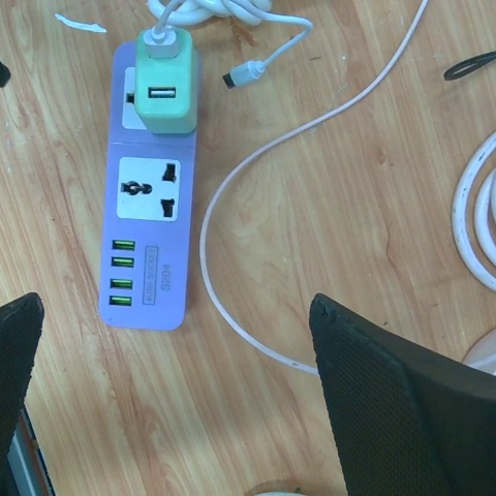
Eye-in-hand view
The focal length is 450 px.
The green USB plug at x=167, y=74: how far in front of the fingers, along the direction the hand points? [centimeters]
About 10.4cm along the axis.
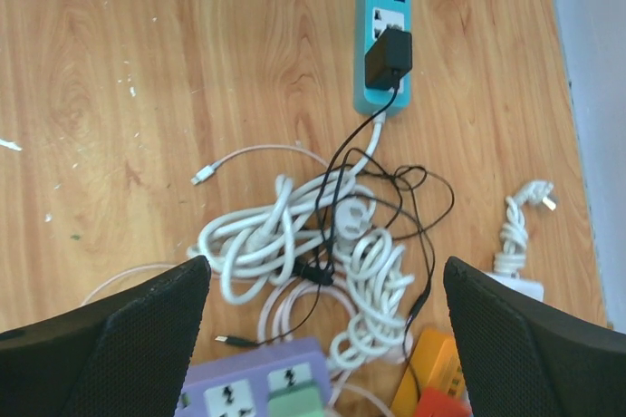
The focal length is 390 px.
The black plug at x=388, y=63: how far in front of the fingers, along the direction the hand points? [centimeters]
About 22.5cm along the axis.
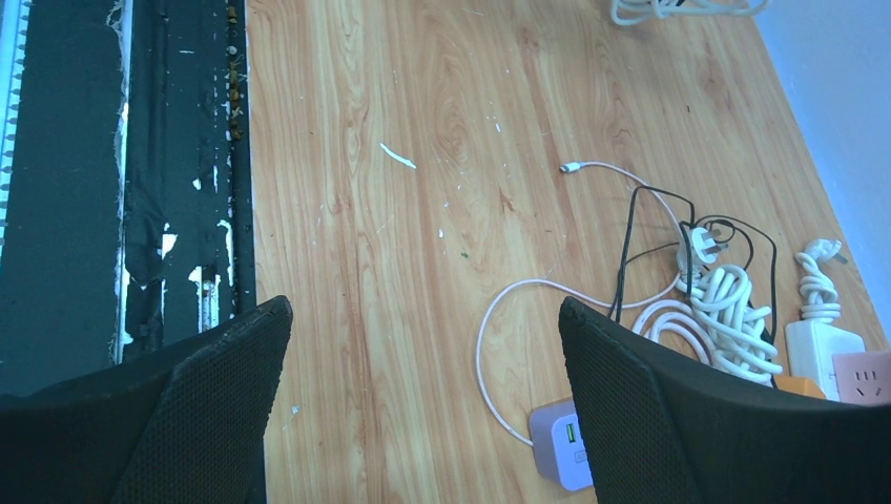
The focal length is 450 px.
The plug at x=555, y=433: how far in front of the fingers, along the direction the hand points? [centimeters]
About 2.0cm along the axis.
